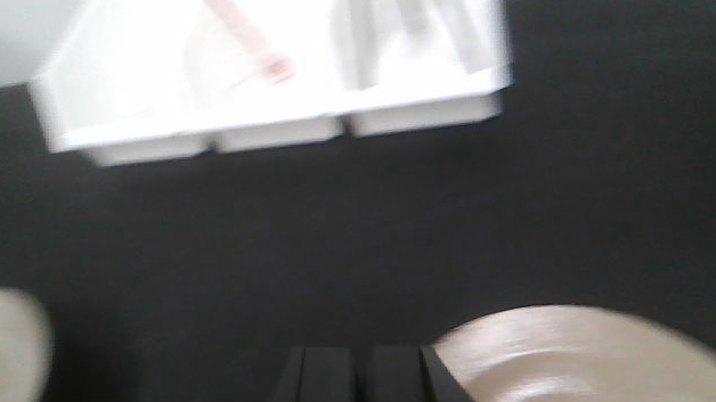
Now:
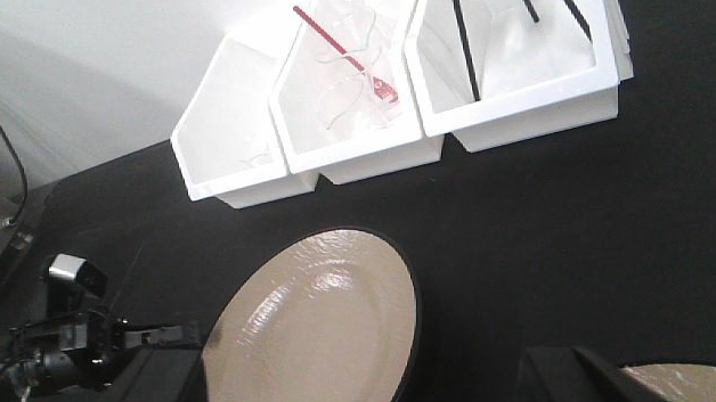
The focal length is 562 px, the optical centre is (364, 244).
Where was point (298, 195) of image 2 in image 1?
[177, 159]
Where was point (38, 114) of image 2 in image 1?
out of view
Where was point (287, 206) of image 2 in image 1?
[166, 169]
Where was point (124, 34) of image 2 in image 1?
out of view
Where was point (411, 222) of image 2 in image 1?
[302, 194]
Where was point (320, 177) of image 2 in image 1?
[209, 141]
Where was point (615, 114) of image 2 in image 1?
[492, 116]
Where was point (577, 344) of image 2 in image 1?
[454, 304]
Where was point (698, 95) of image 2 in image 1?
[552, 110]
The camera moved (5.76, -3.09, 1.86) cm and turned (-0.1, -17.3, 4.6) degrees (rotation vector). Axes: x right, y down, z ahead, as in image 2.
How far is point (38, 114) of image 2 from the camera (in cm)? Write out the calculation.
Match in image 1: out of view, so can't triangulate
Estimated depth ≈ 98.7 cm
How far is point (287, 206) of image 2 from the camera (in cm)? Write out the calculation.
Match in image 1: (166, 169)
Lens distortion: small
Corrected for the turn = (166, 169) rotated by (0.1, 17.3, -4.6) degrees = (338, 181)
Parallax in x = 338 − 287 = 51 px
Pixels from centre = 338 − 364 = -26 px
Depth = (focal length × move right − pixels from centre × move ahead) ÷ parallax = (562 × 5.76 − (-26) × 1.86) ÷ 51 = (3237.12 − (-48.36)) ÷ 51 = 3285.48 ÷ 51 = 64.4 cm
